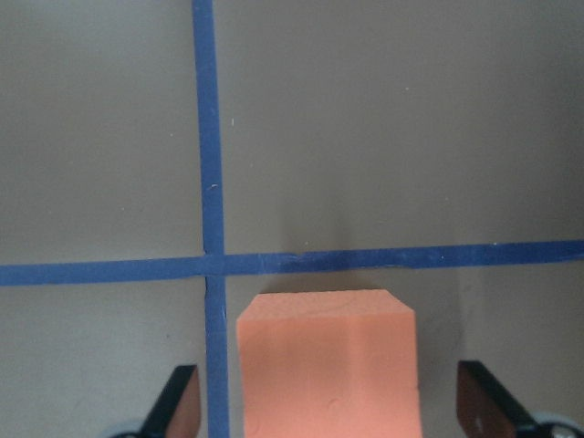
[request] how far to the orange block at column 329, row 370 from the fingertips
Reply in plain English.
[reply] Straight-line range from the fingertips to the orange block at column 329, row 370: 0.027 m.
